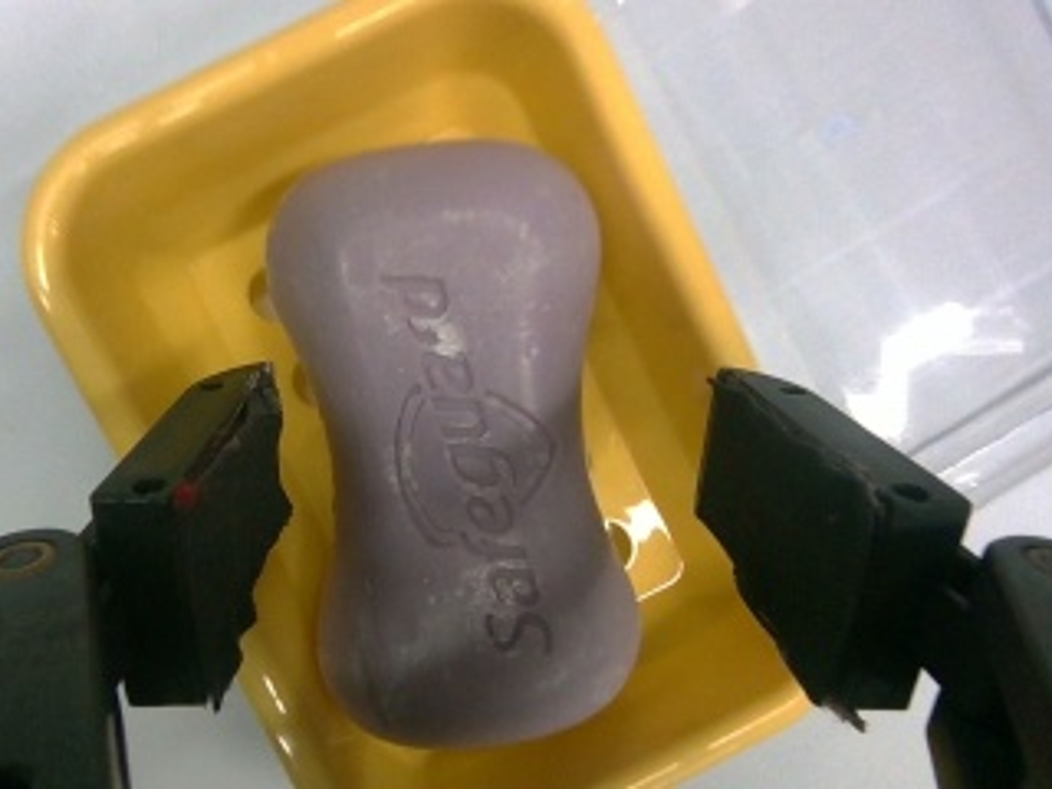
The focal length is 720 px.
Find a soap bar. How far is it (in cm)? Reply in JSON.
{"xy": [435, 241], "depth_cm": 8.3}
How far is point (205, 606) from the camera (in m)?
0.07
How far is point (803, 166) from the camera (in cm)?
14.2
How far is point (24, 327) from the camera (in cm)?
13.7
